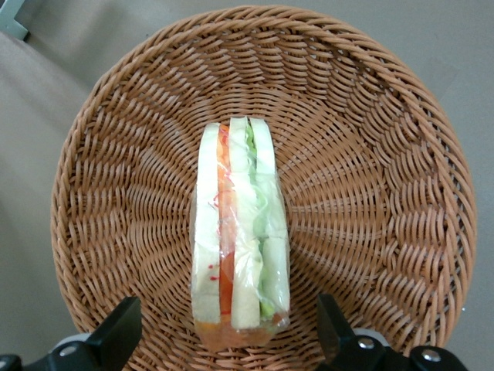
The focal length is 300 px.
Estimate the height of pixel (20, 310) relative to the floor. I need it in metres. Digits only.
0.000

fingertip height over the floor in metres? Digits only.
0.095

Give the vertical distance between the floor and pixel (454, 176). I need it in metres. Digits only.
0.058

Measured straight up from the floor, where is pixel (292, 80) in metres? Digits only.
0.021

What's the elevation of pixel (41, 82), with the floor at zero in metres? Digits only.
0.000

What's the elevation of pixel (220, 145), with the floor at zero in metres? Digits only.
0.060

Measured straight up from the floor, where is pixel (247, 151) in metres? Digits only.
0.061

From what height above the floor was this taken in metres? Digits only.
0.254

